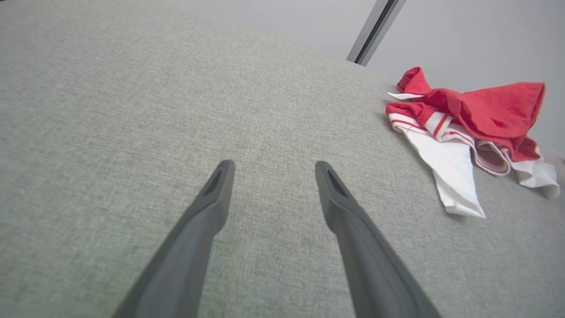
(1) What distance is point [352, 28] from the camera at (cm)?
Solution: 62.1 centimeters.
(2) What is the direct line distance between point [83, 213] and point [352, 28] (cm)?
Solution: 71.5 centimeters.
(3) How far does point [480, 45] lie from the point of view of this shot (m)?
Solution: 0.611 meters.
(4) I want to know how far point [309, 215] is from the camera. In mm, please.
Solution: 136 millimeters.
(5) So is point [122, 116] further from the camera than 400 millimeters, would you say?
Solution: No.
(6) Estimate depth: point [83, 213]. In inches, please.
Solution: 4.1 inches.
